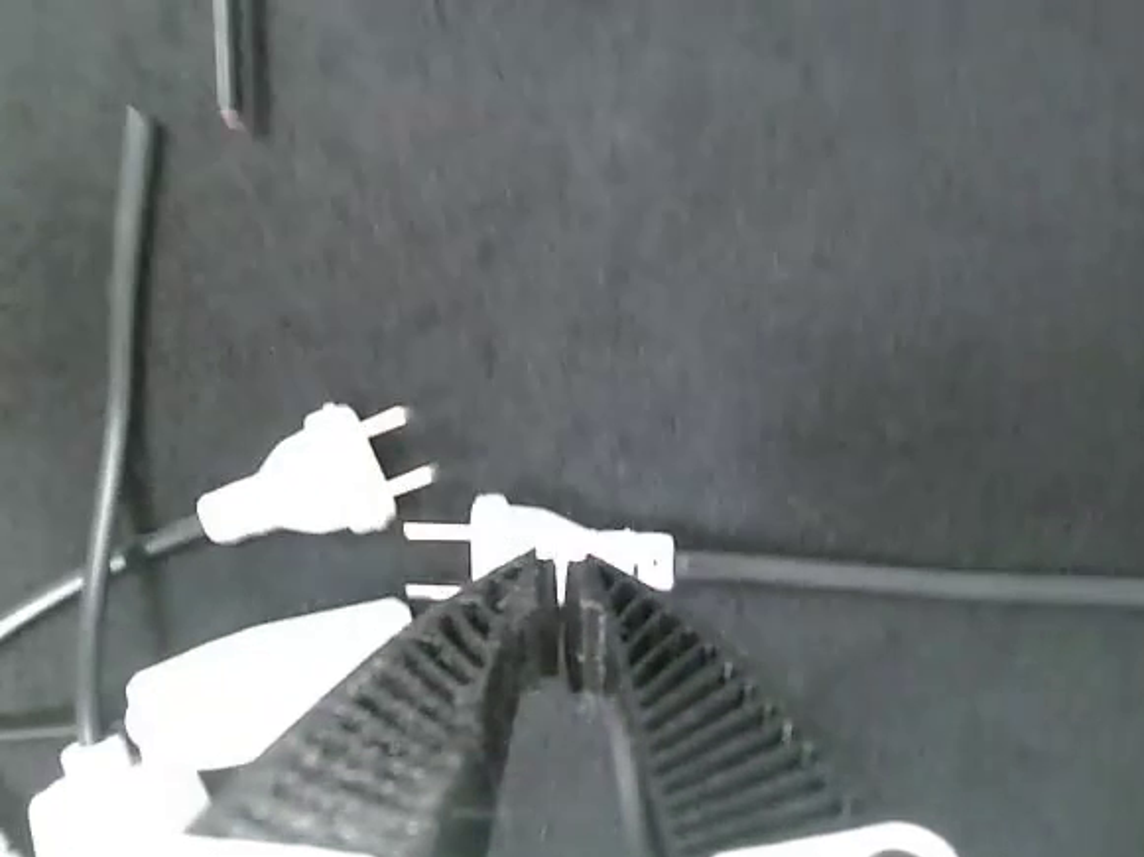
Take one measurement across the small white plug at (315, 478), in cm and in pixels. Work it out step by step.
True size ≈ 2.5 cm
Edge pixels: (311, 413), (320, 533)
Apparent size = √((320 - 311)² + (533 - 413)²) = 120 px
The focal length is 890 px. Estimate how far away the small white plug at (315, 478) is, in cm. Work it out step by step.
Distance = focal length × true size / apparent size = 890 × 2.5 / 120 = 18.5 cm
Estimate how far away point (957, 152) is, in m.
0.17
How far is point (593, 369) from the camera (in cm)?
17.7
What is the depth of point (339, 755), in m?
0.09
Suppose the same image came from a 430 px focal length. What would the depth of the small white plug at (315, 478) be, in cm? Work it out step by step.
Distance = focal length × true size / apparent size = 430 × 2.5 / 120 = 9.0 cm
